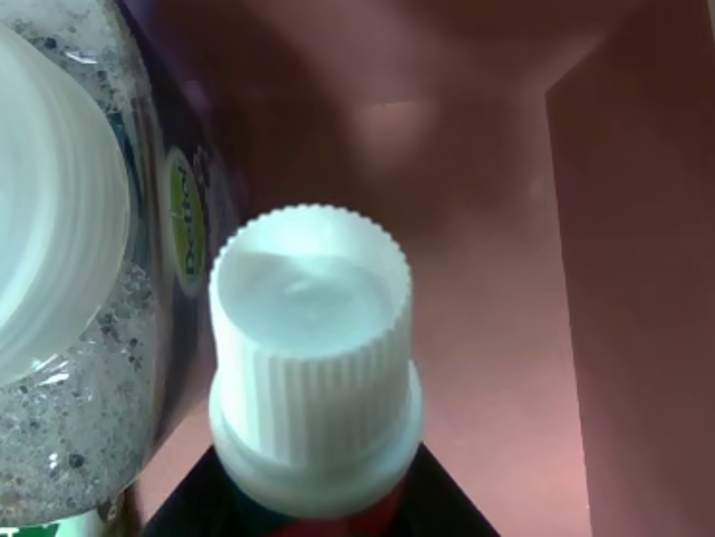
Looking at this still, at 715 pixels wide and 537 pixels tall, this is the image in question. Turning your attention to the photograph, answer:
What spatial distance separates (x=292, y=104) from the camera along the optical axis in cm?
17.9

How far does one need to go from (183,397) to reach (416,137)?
114mm

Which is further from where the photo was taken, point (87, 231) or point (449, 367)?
point (449, 367)

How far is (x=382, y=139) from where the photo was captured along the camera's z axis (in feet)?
0.604

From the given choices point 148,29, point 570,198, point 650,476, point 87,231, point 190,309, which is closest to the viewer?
point 87,231

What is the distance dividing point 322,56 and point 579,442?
0.127 metres

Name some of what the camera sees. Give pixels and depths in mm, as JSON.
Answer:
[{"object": "red toothpaste tube", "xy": [317, 357], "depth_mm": 59}]

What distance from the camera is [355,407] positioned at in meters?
0.063

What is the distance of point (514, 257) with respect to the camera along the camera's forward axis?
7.27 inches

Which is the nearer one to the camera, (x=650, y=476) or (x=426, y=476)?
(x=426, y=476)

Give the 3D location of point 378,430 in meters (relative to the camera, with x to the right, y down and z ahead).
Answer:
(0.002, 0.017, 0.068)

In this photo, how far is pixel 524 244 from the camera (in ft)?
0.607

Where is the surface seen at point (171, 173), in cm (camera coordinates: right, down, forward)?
(-2.8, -1.4, 9.2)

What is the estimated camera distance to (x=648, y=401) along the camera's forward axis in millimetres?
144

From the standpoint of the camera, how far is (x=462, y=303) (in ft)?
0.600

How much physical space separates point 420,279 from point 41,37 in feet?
0.406

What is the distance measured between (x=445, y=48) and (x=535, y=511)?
0.416 feet

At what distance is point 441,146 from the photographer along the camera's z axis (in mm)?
185
